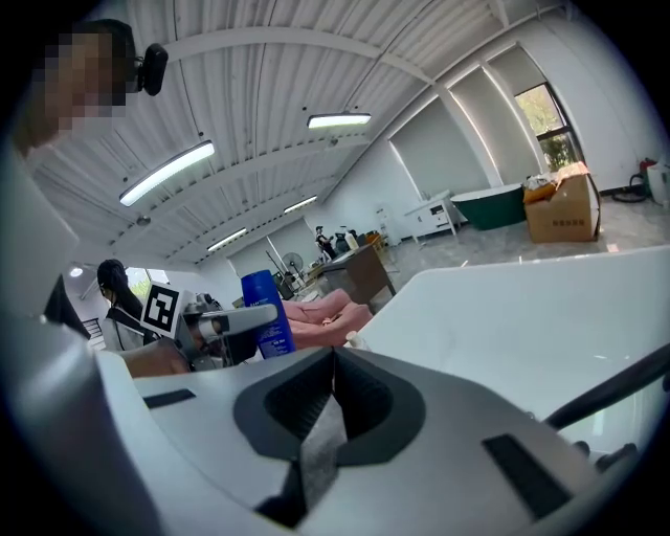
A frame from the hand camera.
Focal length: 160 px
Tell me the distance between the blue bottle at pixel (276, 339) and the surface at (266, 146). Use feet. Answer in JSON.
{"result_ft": 9.7}
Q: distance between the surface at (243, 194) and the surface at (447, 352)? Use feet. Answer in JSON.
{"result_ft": 13.4}
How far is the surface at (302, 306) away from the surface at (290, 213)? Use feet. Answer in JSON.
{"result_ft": 14.7}
